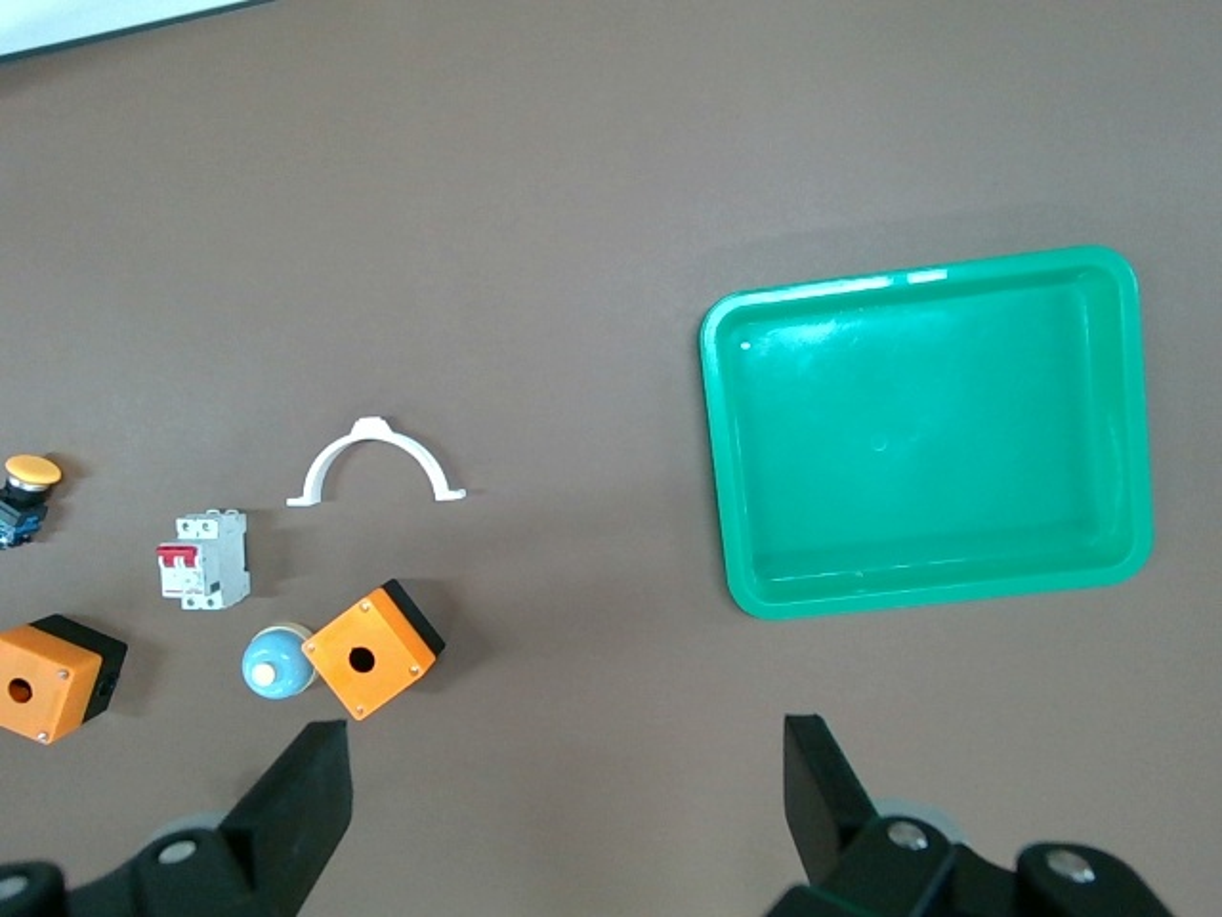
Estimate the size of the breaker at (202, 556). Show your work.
Physical size ≈ 7.7 cm
Edges: (200, 515), (206, 608)
Size in the image = √((206 - 200)² + (608 - 515)²) = 93 px
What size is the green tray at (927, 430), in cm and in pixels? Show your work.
Physical size ≈ 33.2 cm
Edges: (713, 459), (1145, 410)
Size in the image = √((1145 - 713)² + (459 - 410)²) = 435 px
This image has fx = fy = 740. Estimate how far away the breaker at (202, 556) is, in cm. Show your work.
Distance = focal length × physical size / size in the image = 740 × 7.7 / 93 = 61.3 cm
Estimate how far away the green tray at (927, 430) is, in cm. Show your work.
Distance = focal length × physical size / size in the image = 740 × 33.2 / 435 = 56.5 cm
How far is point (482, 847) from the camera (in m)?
0.668
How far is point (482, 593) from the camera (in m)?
0.642
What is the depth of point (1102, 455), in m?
0.587
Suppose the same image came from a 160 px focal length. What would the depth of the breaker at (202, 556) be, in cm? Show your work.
Distance = focal length × physical size / size in the image = 160 × 7.7 / 93 = 13.2 cm
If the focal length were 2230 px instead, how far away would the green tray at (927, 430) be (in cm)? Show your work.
Distance = focal length × physical size / size in the image = 2230 × 33.2 / 435 = 170.2 cm
